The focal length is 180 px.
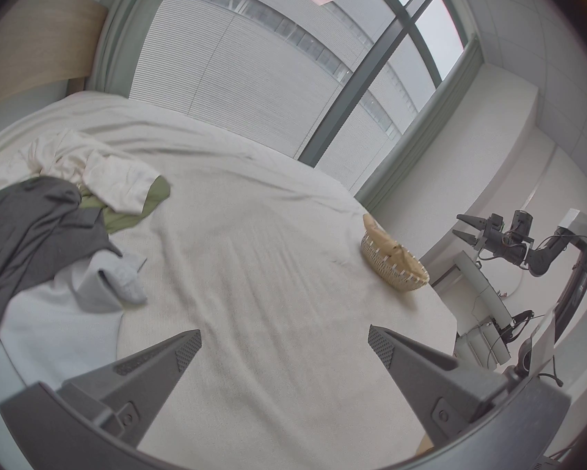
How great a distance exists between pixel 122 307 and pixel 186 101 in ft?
3.893

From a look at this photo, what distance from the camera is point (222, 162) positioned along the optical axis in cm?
49.8

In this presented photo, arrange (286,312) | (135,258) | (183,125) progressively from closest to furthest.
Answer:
(135,258), (286,312), (183,125)

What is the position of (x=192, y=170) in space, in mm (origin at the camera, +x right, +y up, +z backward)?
(-245, 159, -383)

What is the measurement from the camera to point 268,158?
0.838m

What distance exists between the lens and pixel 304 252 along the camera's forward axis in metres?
0.398

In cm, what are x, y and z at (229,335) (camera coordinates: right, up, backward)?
(-7.5, -11.8, -18.4)

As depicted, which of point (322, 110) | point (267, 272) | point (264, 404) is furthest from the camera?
point (322, 110)

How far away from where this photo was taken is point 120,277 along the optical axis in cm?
12.5

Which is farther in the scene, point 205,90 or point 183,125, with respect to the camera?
point 205,90

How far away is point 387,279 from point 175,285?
533 mm

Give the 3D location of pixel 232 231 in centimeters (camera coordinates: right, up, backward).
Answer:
(-11.3, 0.7, -31.6)

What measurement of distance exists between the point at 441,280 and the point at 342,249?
217.0 centimetres

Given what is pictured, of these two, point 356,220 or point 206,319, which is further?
point 356,220

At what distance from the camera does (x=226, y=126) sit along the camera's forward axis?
39.88 inches

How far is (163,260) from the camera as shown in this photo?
0.200 metres

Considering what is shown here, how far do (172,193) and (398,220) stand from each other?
6.726 ft

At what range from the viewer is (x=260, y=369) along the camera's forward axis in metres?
0.173

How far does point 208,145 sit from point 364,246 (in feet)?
2.125

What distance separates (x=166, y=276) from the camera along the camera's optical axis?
0.618 ft

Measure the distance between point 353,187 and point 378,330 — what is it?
187.9cm

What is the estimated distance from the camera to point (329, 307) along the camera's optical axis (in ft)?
1.033

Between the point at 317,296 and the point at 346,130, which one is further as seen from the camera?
the point at 346,130
